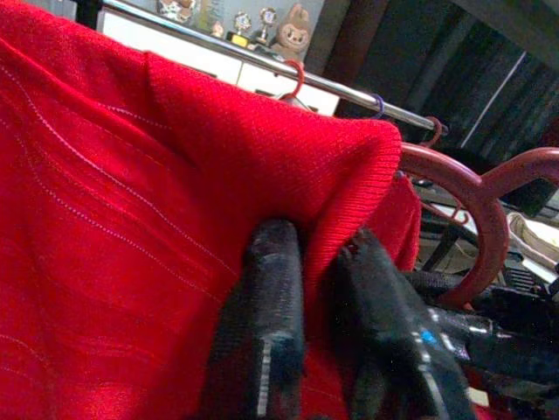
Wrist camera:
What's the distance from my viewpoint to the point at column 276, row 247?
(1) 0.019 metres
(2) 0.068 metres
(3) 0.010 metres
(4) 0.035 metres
2
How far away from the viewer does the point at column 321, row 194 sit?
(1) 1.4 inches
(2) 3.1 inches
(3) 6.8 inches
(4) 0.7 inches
2
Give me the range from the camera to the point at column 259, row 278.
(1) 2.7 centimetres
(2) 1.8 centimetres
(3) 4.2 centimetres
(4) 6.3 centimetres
4
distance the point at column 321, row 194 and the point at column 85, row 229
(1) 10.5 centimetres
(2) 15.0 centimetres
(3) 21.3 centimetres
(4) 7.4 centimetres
4
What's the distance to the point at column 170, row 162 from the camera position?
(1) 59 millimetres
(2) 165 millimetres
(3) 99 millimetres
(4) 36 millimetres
3
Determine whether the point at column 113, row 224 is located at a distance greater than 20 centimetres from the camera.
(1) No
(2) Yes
1
